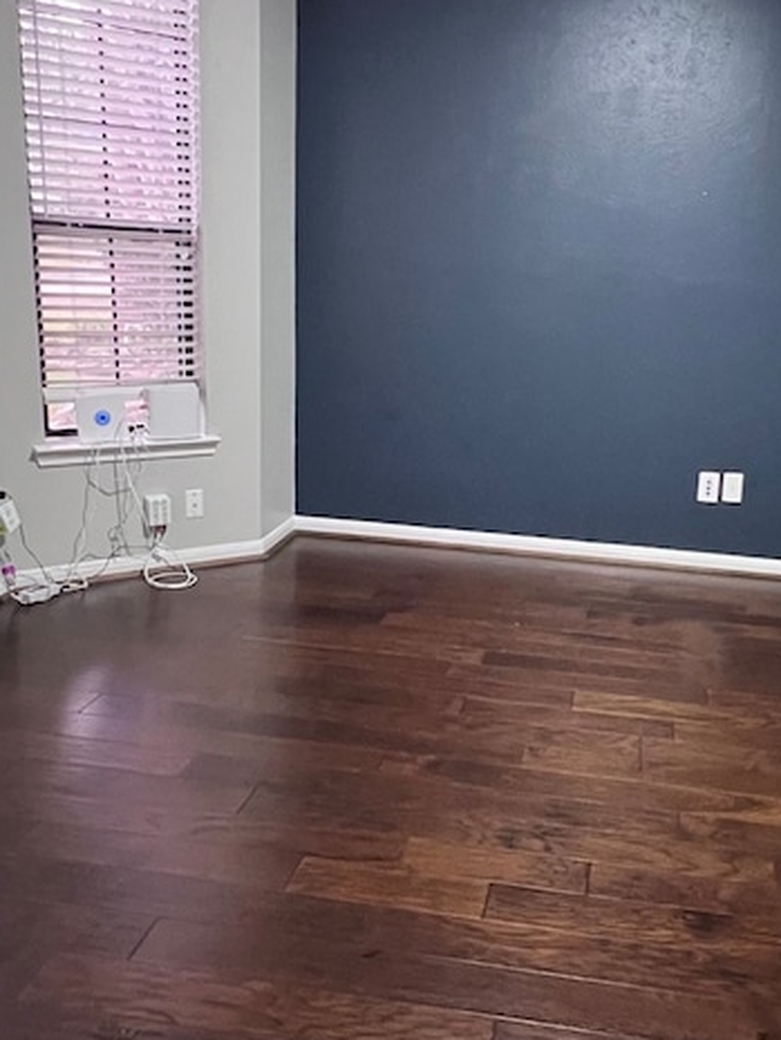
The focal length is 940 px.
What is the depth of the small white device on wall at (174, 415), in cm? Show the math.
Opposite edges: (175, 380), (174, 442)
Physical size ≈ 22.8 cm
Size in pixels = √((175 - 174)² + (442 - 380)²) = 62 px
Distance from the camera = focal length · physical size / size in pixels = 940 · 22.8 / 62 = 345.7 cm
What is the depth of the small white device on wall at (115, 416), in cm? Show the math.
Opposite edges: (75, 416), (147, 416)
Physical size ≈ 25.5 cm
Size in pixels = 147 - 75 = 72 px
Distance from the camera = focal length · physical size / size in pixels = 940 · 25.5 / 72 = 332.9 cm
